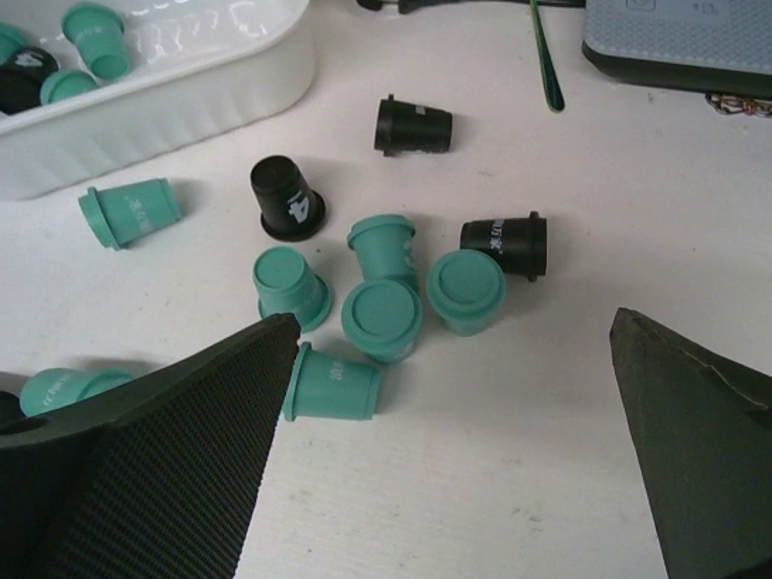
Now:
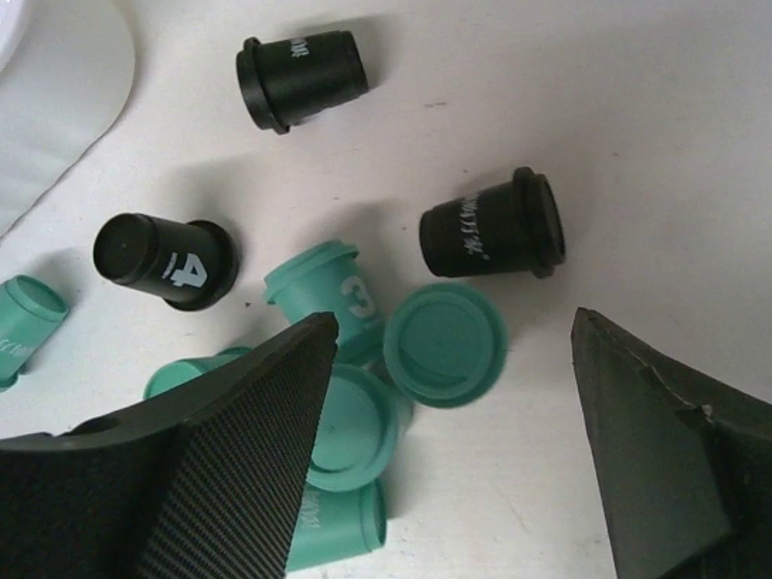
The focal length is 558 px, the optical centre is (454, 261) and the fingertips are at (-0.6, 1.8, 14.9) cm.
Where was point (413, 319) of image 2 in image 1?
[452, 263]
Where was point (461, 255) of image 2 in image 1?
[485, 247]
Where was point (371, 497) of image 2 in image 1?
[378, 380]
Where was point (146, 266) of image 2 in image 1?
[281, 190]
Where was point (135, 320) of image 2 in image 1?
[228, 238]
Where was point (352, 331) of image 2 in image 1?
[402, 271]
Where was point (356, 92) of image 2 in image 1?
[441, 148]
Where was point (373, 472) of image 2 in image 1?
[397, 345]
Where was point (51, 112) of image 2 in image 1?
[258, 88]
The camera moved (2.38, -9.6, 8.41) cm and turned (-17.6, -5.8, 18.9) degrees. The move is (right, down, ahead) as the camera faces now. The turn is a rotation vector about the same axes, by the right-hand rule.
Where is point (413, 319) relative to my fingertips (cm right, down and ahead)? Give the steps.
Match in image 1: (452, 263)
Lens distortion: small
Without the rotation = (452, 263) rotated by (17.6, 5.8, -18.9) degrees = (481, 80)
Disparity in y = 80 - 319 = -239 px
Pixels from centre = 80 - 261 = -181 px
Depth = (focal length * move down - pixels from centre * move ahead) / disparity = (558 * (-9.6) - (-181) * 8.41) / (-239) = (-5356.8 - (-1522.21)) / (-239) = -3834.59 / (-239) = 16.0 cm
Right of the camera = (x - centre x) * depth / focal length = (413 - 454) * 16.0 / 558 = -1.2 cm
Down from the camera = (y - centre y) * depth / focal length = (319 - 261) * 16.0 / 558 = 1.7 cm
From the fingertips = (right, down, depth) - fingertips = (-1.2, 1.7, 16.0) - (-0.6, 1.8, 14.9) = (-0.6, -0.1, 1.1) cm
Between the fingers? maybe
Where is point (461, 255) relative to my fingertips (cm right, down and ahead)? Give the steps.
Match in image 1: (485, 247)
Lens distortion: small
Without the rotation = (485, 247) rotated by (17.6, 5.8, -18.9) degrees = (509, 50)
Disparity in y = 50 - 255 = -205 px
Pixels from centre = 50 - 261 = -211 px
Depth = (focal length * move down - pixels from centre * move ahead) / disparity = (558 * (-9.6) - (-211) * 8.41) / (-205) = (-5356.8 - (-1774.51)) / (-205) = -3582.29 / (-205) = 17.5 cm
Right of the camera = (x - centre x) * depth / focal length = (461 - 454) * 17.5 / 558 = 0.2 cm
Down from the camera = (y - centre y) * depth / focal length = (255 - 261) * 17.5 / 558 = -0.2 cm
From the fingertips = (right, down, depth) - fingertips = (0.2, -0.2, 17.5) - (-0.6, 1.8, 14.9) = (0.8, -2.0, 2.6) cm
Between the fingers? no
